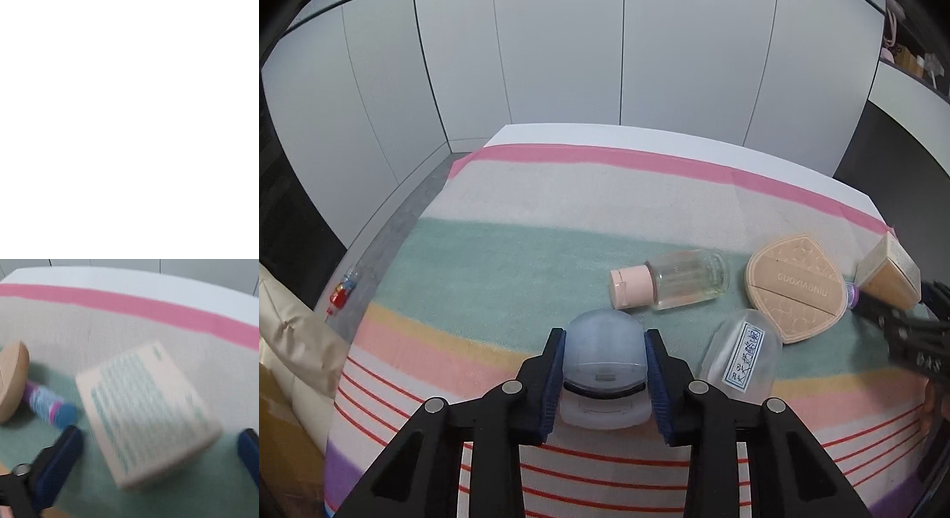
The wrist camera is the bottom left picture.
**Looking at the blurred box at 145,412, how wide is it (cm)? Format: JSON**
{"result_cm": 4.0}

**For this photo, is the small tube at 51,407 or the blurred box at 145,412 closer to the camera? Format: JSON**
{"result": "blurred box"}

